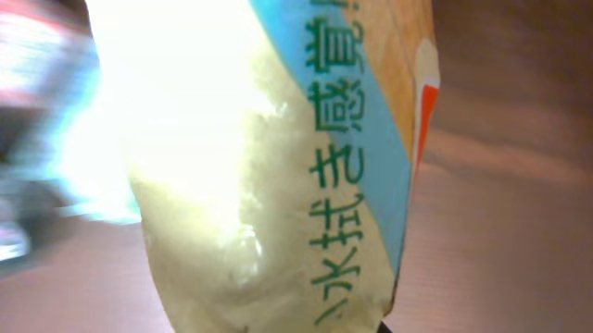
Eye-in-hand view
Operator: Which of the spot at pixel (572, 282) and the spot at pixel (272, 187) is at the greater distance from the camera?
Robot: Probably the spot at pixel (572, 282).
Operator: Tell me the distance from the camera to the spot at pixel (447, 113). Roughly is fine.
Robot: I'd say 18 cm.
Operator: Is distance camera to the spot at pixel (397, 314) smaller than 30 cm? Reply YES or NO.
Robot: YES
